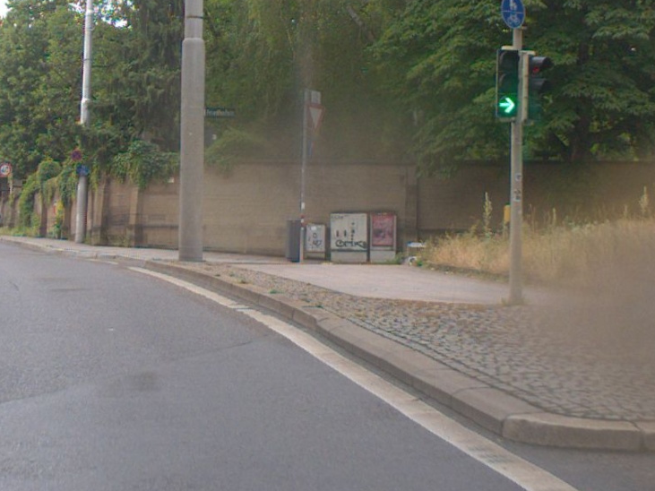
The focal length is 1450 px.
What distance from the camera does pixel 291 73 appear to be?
47.4 metres

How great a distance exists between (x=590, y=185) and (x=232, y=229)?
11.4 m

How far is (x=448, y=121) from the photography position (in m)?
39.9

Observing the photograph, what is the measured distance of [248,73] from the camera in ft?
159

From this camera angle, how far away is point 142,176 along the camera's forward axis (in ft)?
150

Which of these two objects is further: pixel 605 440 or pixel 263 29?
pixel 263 29

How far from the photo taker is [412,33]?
40.8 m

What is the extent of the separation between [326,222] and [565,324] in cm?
3186

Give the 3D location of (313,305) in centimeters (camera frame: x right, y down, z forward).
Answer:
(-15, 59, 1509)

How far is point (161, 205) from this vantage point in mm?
45764

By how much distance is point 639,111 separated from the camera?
41059mm

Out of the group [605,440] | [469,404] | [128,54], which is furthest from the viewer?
[128,54]

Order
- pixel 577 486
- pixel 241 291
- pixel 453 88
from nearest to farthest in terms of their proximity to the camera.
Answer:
pixel 577 486, pixel 241 291, pixel 453 88

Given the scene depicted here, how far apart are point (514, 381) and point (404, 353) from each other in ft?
5.69

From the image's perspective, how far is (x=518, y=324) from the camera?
13.0 m

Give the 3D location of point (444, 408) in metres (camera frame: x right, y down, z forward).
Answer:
(0.76, 1.00, 9.55)

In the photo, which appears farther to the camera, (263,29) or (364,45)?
(364,45)

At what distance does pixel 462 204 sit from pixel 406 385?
113ft

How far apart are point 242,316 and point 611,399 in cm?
691

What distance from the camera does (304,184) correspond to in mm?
45271

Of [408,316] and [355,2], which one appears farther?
[355,2]

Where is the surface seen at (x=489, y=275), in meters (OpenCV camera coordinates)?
(2.61, 0.45, 23.78)

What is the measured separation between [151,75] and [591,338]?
35.6 m
